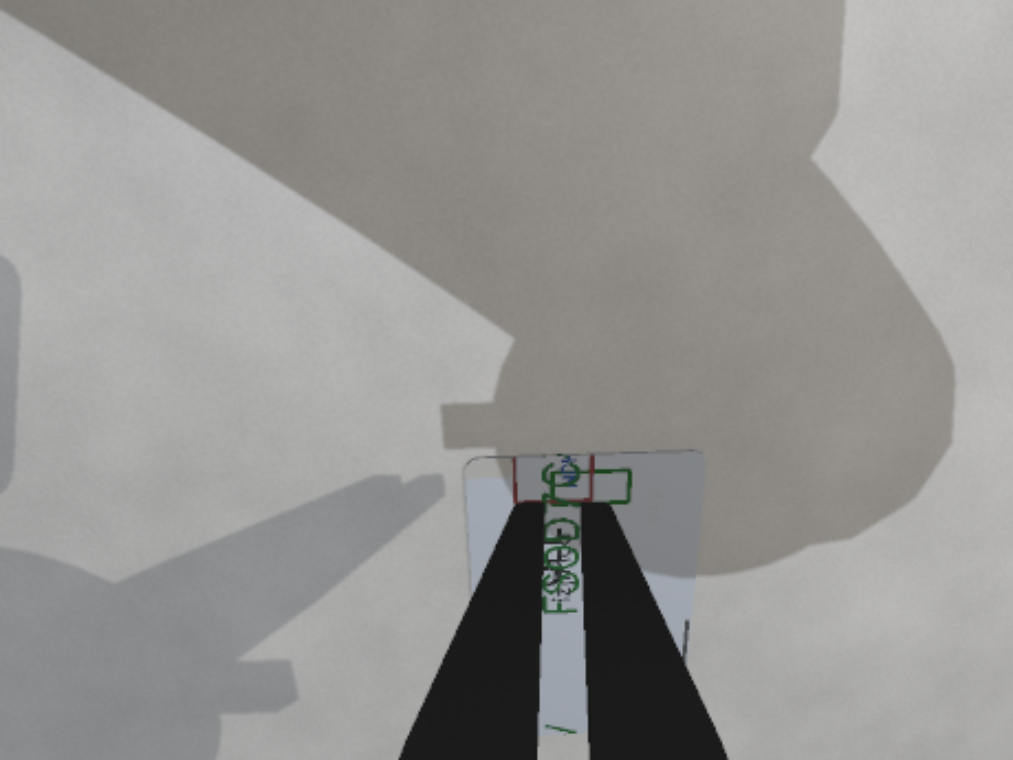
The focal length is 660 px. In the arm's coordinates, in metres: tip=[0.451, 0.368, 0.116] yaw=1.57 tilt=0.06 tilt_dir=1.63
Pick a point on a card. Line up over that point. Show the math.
Card: at (652, 527)
Spot straight below the gripper: (550, 399)
Offset right in the image: about 0.024 m
Offset up in the image: about -0.033 m
Image right, in the arm's axes = (cos(yaw), sin(yaw)) = (cos(1.57), sin(1.57)) = (0.001, 1.000)
Image up, in the arm's axes = (-sin(yaw), cos(yaw)) = (-1.000, 0.001)
Move = offset right * image right + offset up * image up = 0.024 * (0.001, 1.000) + (-0.033) * (-1.000, 0.001) = (0.033, 0.024) m
Goal = tip + move = (0.451, 0.368) + (0.033, 0.024) = (0.484, 0.392) m
Length of the move = sqrt(0.033^2 + 0.024^2) = 0.041 m
Lined up before the move (within 0.02 m)? 0.041 >= 0.02, so no
